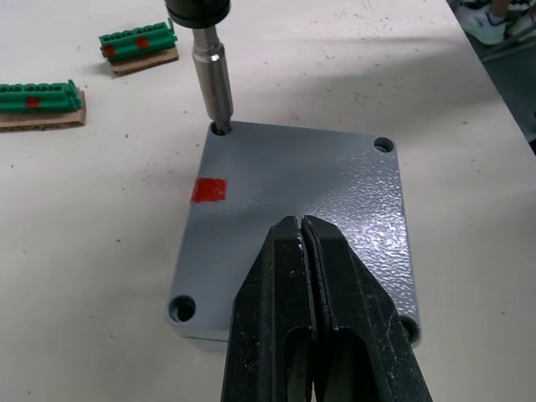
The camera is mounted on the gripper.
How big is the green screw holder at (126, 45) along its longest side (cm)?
4.7 centimeters.
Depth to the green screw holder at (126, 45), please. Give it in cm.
20.7 centimeters.
